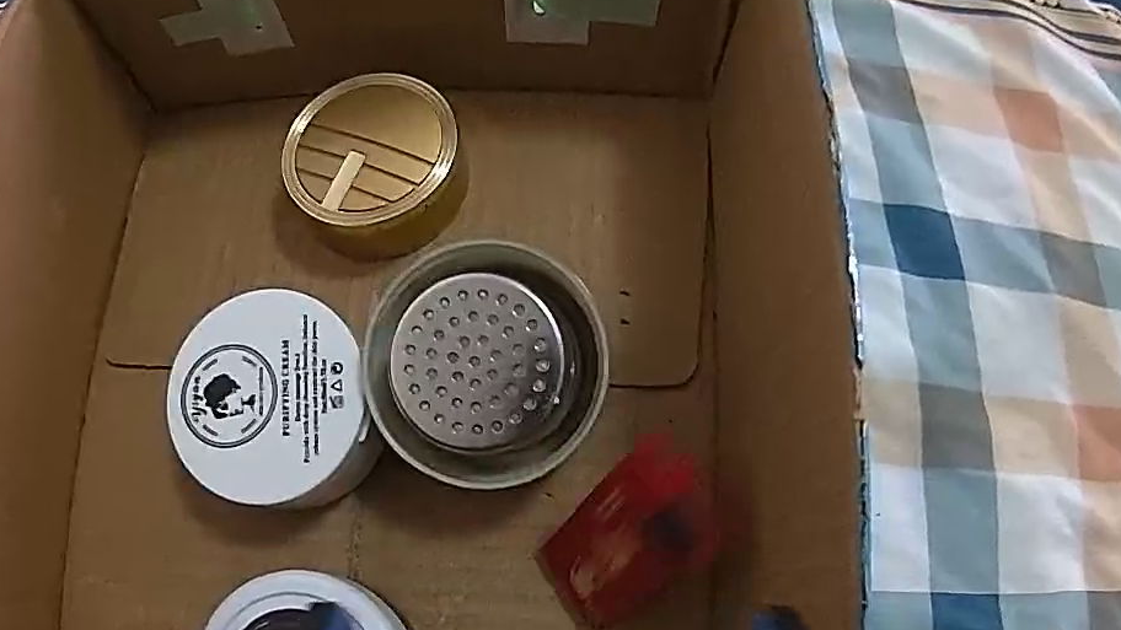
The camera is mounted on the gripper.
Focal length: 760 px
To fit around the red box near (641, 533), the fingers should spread 40mm.
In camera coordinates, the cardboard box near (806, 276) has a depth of 170mm.
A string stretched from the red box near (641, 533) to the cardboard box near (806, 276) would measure 96mm.
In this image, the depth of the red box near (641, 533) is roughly 229mm.
